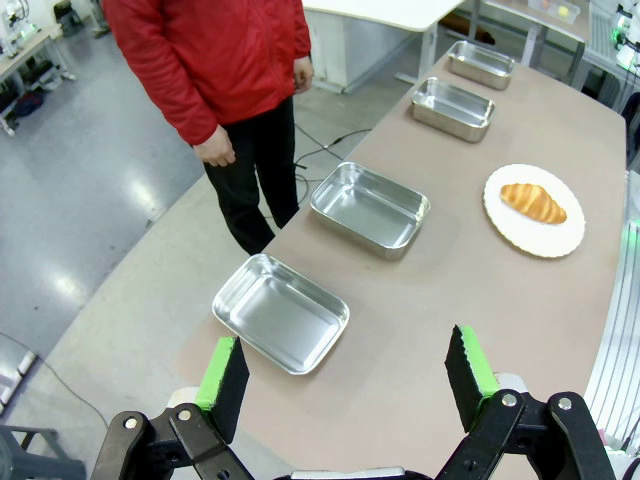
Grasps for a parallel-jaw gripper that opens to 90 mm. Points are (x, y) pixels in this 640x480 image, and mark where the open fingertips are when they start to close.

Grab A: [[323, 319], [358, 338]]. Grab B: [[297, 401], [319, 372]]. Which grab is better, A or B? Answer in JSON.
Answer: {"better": "A", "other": "finger_hits_object"}

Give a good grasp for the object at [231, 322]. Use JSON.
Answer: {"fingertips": [[281, 319], [316, 276]]}

